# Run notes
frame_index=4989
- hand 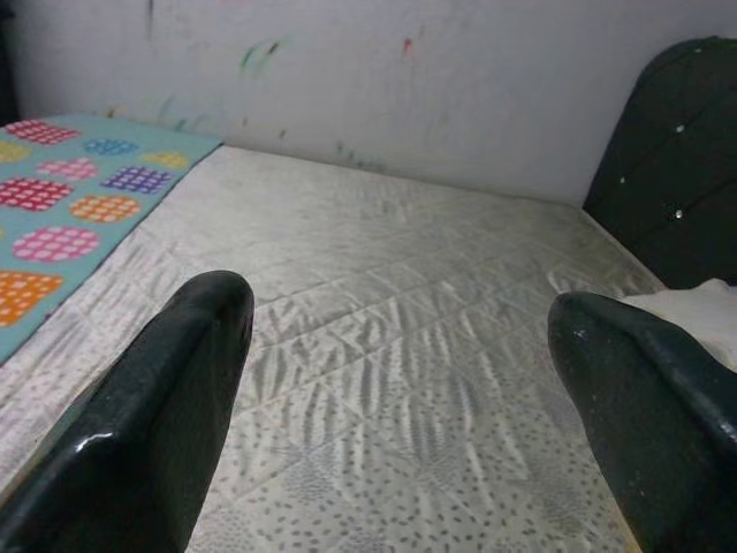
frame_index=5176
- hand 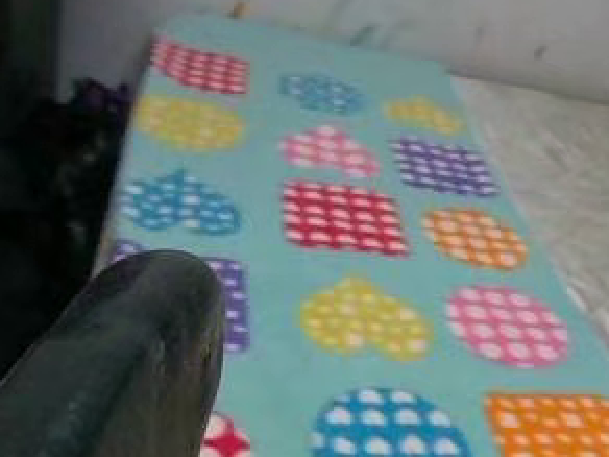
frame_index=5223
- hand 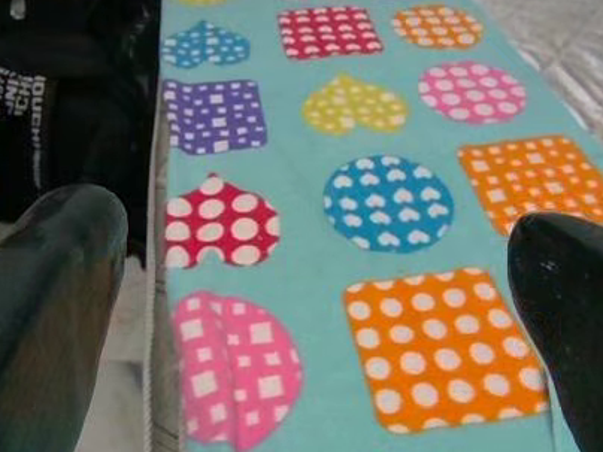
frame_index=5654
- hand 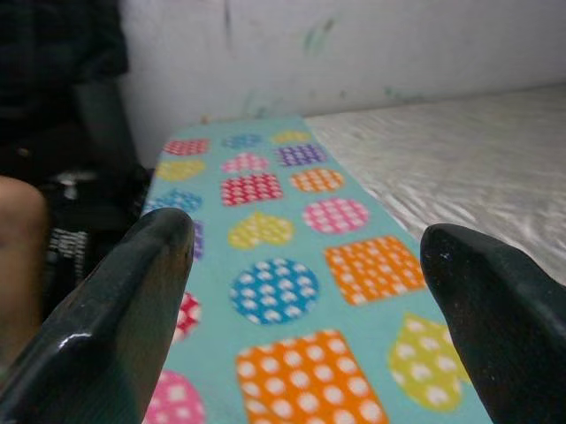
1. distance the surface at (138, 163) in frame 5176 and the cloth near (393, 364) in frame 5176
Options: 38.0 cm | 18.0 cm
38.0 cm
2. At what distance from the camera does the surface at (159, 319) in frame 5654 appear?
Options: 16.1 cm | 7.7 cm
7.7 cm
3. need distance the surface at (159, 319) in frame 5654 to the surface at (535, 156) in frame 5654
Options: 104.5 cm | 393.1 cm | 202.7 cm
104.5 cm
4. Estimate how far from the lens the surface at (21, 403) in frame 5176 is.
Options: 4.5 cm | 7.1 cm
7.1 cm
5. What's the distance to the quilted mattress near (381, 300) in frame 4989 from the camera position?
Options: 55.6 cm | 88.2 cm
88.2 cm
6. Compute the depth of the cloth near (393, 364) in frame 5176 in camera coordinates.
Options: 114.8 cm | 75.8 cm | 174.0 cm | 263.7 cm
75.8 cm
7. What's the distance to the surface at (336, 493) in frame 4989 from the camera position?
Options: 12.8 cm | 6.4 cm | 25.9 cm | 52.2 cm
52.2 cm
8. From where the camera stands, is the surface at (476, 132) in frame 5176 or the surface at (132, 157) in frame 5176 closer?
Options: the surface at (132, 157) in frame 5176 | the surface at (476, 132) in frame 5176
the surface at (132, 157) in frame 5176
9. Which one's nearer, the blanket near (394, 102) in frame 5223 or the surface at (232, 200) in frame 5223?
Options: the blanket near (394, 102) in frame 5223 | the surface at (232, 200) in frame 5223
the surface at (232, 200) in frame 5223
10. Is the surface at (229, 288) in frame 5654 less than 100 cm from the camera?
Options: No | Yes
Yes
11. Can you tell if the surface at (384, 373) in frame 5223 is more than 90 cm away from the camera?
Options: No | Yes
No
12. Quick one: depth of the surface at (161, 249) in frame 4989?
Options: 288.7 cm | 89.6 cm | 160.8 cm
89.6 cm
